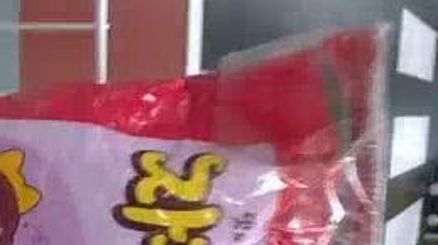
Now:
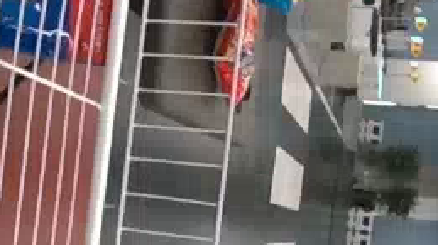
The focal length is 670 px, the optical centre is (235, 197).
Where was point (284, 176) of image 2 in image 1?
[414, 42]
